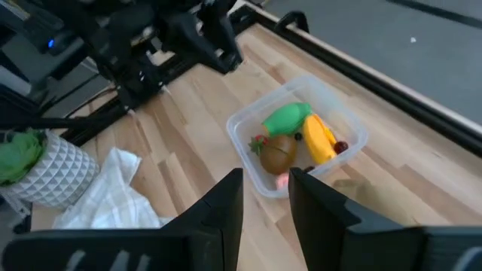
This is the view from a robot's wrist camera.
Is the small dark berry @ <298, 136> less than 19cm from where the fingers end? No.
